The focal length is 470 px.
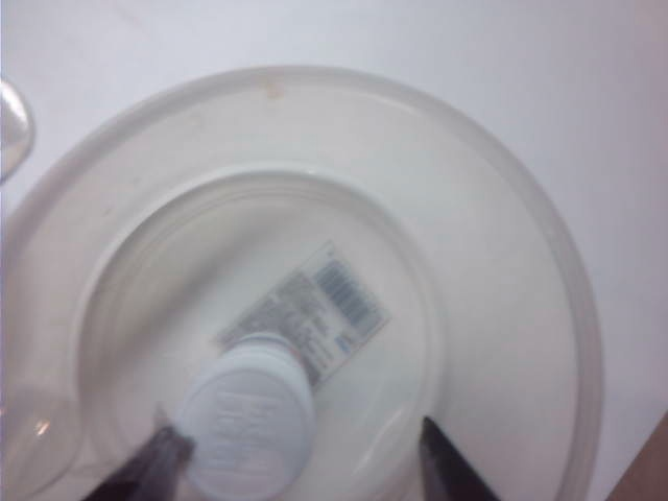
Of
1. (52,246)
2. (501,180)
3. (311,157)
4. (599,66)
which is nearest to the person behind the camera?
(52,246)

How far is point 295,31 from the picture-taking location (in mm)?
189

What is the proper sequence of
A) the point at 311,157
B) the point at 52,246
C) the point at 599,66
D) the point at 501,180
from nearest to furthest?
the point at 52,246 → the point at 311,157 → the point at 501,180 → the point at 599,66

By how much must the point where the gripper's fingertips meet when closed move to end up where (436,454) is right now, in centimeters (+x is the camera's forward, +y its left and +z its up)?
(-1.1, -2.6, 0.2)

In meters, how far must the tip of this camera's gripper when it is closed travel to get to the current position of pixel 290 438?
0.014

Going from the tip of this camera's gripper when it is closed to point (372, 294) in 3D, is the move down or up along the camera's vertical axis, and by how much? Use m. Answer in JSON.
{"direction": "up", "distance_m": 0.020}

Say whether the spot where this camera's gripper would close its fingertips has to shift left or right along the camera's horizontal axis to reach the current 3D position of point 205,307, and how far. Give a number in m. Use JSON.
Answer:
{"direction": "left", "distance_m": 0.041}

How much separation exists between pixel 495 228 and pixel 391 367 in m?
0.077

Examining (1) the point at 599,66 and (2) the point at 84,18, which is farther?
(1) the point at 599,66

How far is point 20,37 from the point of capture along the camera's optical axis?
0.523ft

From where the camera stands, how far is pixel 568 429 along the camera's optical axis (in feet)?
0.708

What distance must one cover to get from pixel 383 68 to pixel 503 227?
0.284ft

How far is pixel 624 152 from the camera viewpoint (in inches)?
9.28

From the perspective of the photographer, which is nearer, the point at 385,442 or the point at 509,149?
the point at 385,442

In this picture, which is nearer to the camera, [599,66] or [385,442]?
[385,442]

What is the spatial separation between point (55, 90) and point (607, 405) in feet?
0.863

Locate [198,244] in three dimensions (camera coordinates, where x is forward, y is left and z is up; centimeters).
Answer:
(17.2, 5.2, 0.3)

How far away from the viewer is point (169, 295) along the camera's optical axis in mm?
168

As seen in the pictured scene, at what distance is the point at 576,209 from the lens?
225 mm

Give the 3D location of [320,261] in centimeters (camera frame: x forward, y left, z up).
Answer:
(18.6, 0.9, -0.4)

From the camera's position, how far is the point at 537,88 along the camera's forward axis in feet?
0.729

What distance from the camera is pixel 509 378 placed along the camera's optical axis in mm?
208

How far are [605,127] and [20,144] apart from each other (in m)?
0.249

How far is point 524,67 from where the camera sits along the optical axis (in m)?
0.221

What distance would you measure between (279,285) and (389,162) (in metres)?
0.069

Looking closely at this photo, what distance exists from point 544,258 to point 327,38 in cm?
13.6

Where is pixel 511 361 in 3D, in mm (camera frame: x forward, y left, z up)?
(209, -74, -48)
